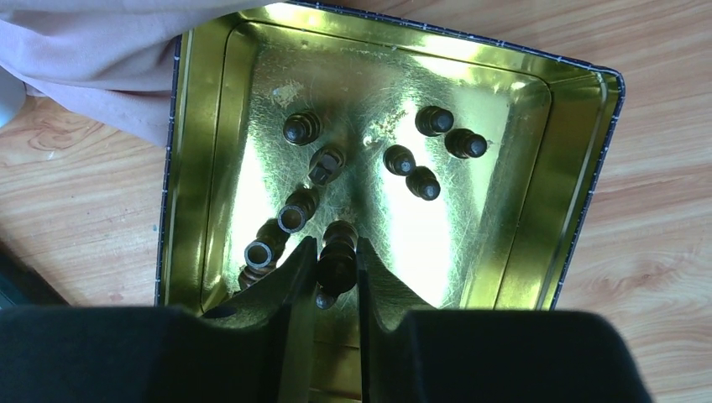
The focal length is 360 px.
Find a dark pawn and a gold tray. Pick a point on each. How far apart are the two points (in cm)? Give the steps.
Dark pawn: at (466, 144), depth ~ 16.7 cm
Gold tray: at (280, 59), depth ~ 18.4 cm
Offset across the image ~ 10.1 cm
Depth offset = 18.4 - 16.7 = 1.7 cm
Total distance = sqrt(offset across the image**2 + depth offset**2) = sqrt(10.1**2 + 1.7**2) = 10.2 cm
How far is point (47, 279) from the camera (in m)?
0.213
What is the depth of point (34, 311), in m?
0.034
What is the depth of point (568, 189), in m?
0.159
